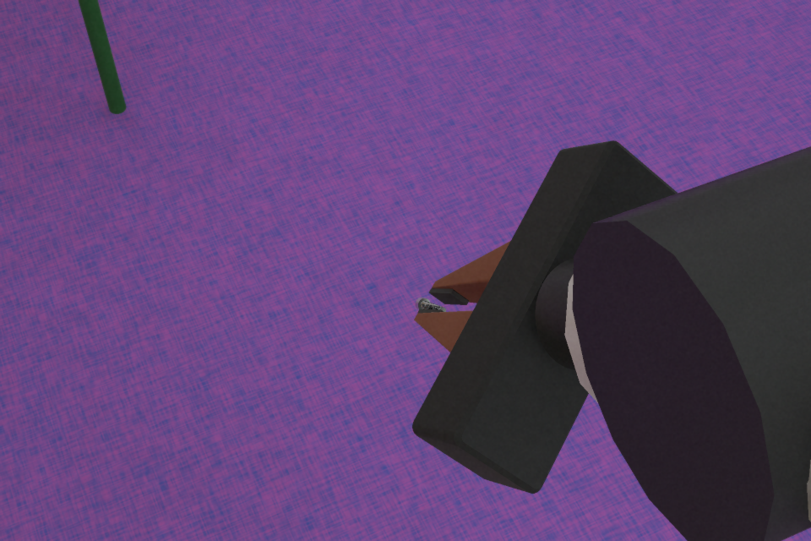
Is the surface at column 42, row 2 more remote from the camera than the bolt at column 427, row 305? yes
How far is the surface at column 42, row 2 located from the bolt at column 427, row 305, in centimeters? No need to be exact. 174
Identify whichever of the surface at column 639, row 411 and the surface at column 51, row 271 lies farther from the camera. surface at column 51, row 271
